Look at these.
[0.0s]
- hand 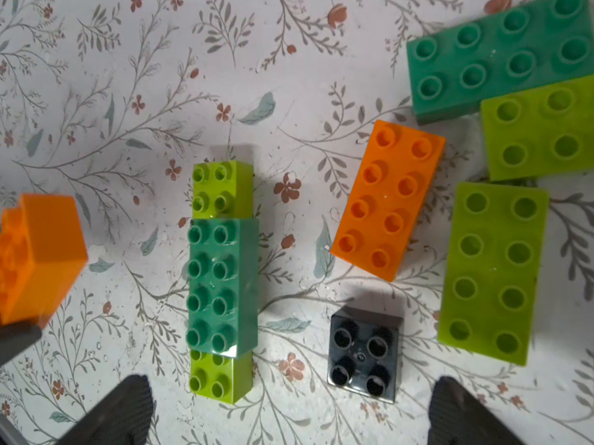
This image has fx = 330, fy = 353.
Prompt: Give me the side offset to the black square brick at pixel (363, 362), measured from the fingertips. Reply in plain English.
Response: Should be 33 mm to the right.

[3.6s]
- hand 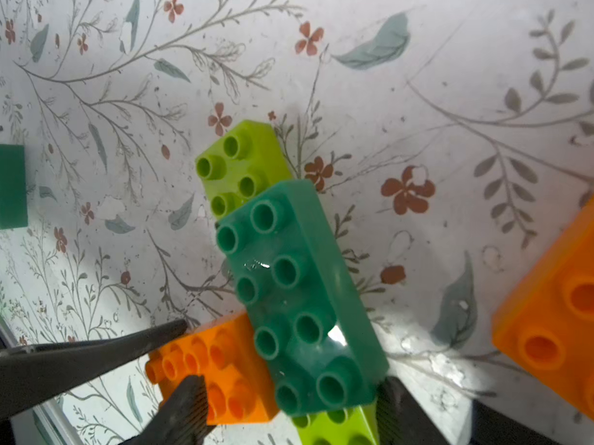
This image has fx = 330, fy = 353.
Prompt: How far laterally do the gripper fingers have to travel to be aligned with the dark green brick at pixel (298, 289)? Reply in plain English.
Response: It's 2 mm to the right.

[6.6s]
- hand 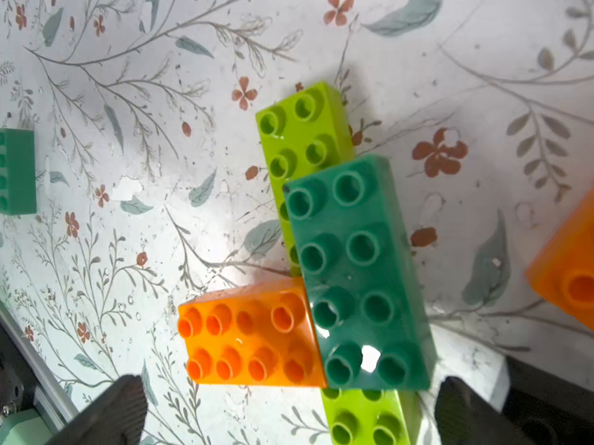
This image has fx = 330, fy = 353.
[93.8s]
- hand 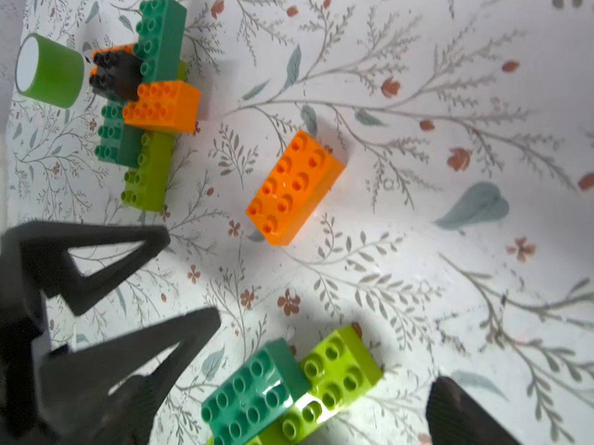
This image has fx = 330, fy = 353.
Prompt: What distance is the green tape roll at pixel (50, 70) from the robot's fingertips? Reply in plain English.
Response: roughly 395 mm

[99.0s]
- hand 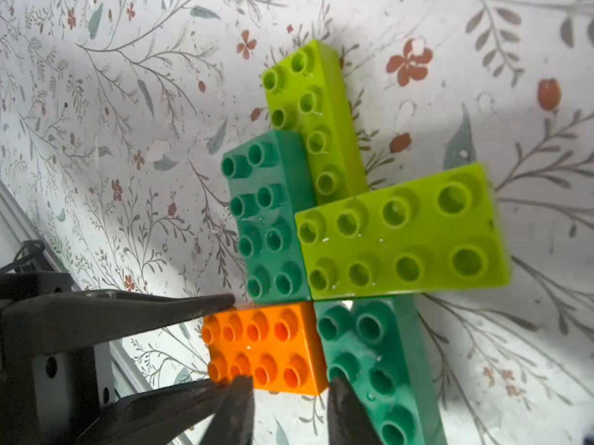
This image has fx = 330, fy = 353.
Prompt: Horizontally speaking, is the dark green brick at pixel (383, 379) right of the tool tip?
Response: yes

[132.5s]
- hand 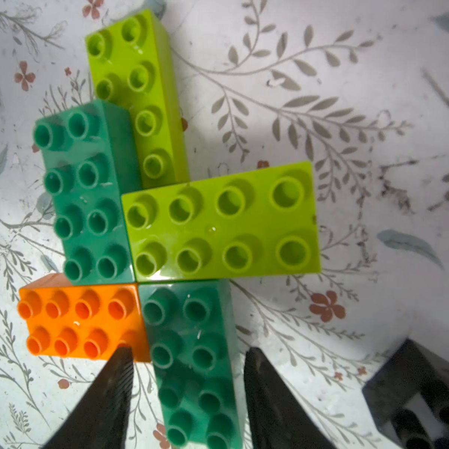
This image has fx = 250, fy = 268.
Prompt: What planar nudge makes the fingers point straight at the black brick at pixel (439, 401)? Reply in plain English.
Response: It needs 87 mm to the right and 4 mm down.

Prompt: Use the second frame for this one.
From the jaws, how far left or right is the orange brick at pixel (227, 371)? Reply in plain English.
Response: Should be 24 mm to the left.

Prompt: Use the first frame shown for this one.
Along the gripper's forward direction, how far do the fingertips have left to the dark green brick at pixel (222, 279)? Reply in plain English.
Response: Roughly 65 mm ahead of the tips.

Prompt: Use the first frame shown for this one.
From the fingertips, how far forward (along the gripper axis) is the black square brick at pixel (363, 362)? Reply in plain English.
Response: 44 mm more.

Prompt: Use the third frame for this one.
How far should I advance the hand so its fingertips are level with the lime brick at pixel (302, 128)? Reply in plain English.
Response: The lime brick at pixel (302, 128) is 61 mm ahead.

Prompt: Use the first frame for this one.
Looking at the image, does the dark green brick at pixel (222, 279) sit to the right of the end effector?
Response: no

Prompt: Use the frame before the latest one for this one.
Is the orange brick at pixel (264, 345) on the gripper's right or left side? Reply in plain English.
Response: Left.

